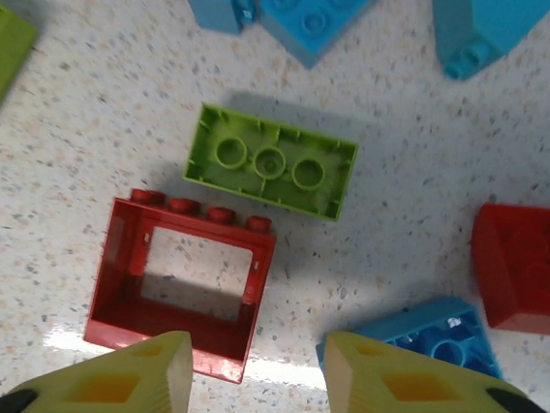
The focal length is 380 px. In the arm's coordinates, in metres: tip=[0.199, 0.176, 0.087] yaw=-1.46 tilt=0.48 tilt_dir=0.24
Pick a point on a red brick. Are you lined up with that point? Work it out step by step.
Red brick: at (522, 264)
Where the gripper would land: (269, 288)
Error right in the picture ≈ 0.098 m
Error up in the picture ≈ 0.013 m
Picture right, in the arm's axes = (cos(yaw), sin(yaw)) = (cos(-1.46), sin(-1.46)) = (0.111, -0.994)
Picture up, in the arm's axes = (-sin(yaw), cos(yaw)) = (0.994, 0.111)
Move = error right × picture right + error up × picture up = 0.098 × (0.111, -0.994) + 0.013 × (0.994, 0.111) = (0.024, -0.096) m
Goal = tip + move = (0.199, 0.176) + (0.024, -0.096) = (0.223, 0.080) m
Distance to move = √(0.024² + (-0.096)²) = 0.099 m
Lined up (within 0.02 m)? 0.099 ≥ 0.02, so no
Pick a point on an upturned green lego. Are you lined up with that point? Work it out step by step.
Upturned green lego: at (270, 162)
Where the gripper would land: (269, 288)
Error right in the picture ≈ 0.002 m
Error up in the picture ≈ 0.054 m
Picture right, in the arm's axes = (cos(yaw), sin(yaw)) = (cos(-1.46), sin(-1.46)) = (0.111, -0.994)
Picture up, in the arm's axes = (-sin(yaw), cos(yaw)) = (0.994, 0.111)
Move = error right × picture right + error up × picture up = 0.002 × (0.111, -0.994) + 0.054 × (0.994, 0.111) = (0.054, 0.004) m
Goal = tip + move = (0.199, 0.176) + (0.054, 0.004) = (0.253, 0.180) m
Distance to move = √(0.054² + 0.004²) = 0.054 m
Lined up (within 0.02 m)? 0.054 ≥ 0.02, so no
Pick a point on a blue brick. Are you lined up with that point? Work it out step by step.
Blue brick: at (415, 336)
Where the gripper would land: (269, 288)
Error right in the picture ≈ 0.060 m
Error up in the picture ≈ -0.018 m
Picture right, in the arm's axes = (cos(yaw), sin(yaw)) = (cos(-1.46), sin(-1.46)) = (0.111, -0.994)
Picture up, in the arm's axes = (-sin(yaw), cos(yaw)) = (0.994, 0.111)
Move = error right × picture right + error up × picture up = 0.060 × (0.111, -0.994) + (-0.018) × (0.994, 0.111) = (-0.011, -0.062) m
Goal = tip + move = (0.199, 0.176) + (-0.011, -0.062) = (0.188, 0.114) m
Distance to move = √((-0.011)² + (-0.062)²) = 0.063 m
Lined up (within 0.02 m)? 0.063 ≥ 0.02, so no
